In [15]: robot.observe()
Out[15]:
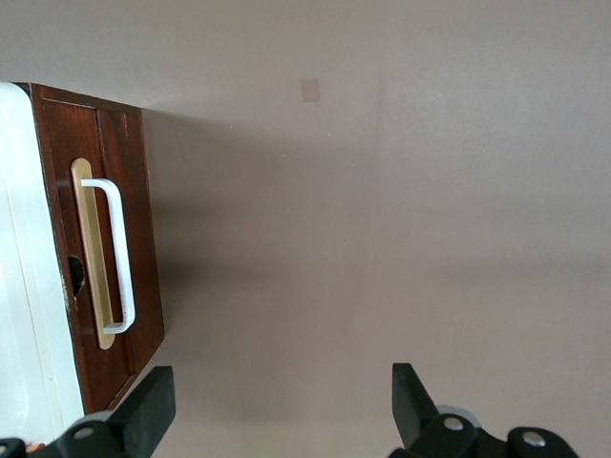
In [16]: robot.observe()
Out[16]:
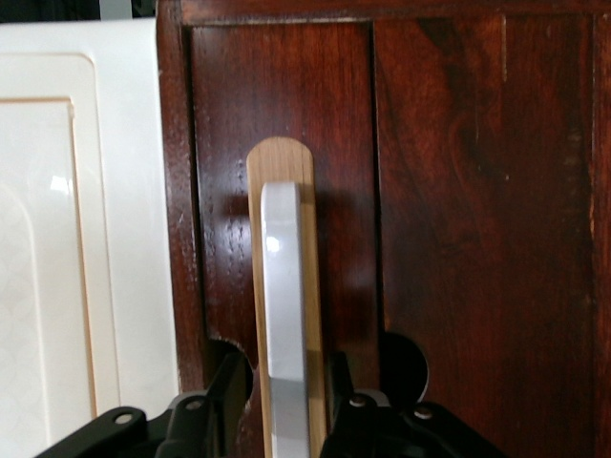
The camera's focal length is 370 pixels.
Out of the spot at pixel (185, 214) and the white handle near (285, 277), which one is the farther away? the spot at pixel (185, 214)
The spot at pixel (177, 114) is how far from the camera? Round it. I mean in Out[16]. roughly 16 centimetres
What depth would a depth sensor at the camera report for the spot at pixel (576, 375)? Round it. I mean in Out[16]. roughly 17 centimetres
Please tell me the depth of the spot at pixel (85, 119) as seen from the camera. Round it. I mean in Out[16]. roughly 16 centimetres
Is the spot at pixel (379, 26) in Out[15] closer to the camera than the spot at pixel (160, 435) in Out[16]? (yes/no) no
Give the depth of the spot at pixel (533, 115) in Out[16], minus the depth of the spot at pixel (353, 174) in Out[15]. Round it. -37 centimetres
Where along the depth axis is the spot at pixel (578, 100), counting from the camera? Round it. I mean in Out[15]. roughly 50 centimetres
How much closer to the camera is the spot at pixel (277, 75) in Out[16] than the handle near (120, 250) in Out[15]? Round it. 25 centimetres
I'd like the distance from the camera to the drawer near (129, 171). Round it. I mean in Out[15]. roughly 47 centimetres
